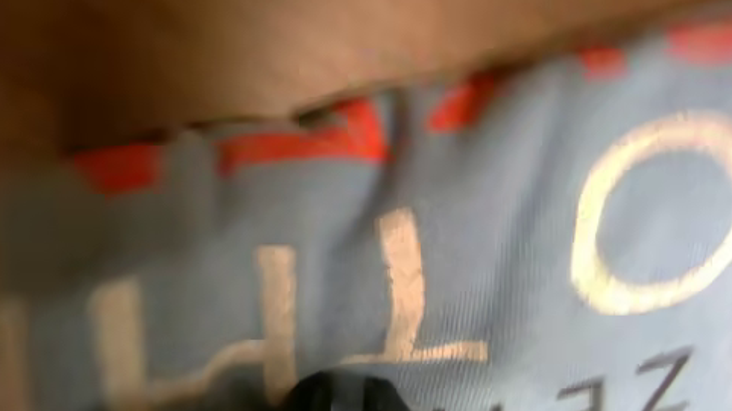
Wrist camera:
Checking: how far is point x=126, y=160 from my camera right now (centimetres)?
Estimated at 8.8 cm.
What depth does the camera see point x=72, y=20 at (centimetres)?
Around 8.0 cm.
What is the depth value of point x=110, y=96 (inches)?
The camera is 3.3 in from point x=110, y=96.
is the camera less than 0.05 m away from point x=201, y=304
nope
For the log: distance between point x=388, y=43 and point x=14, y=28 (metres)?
I'd say 0.064 m.
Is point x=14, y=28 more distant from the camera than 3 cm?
yep
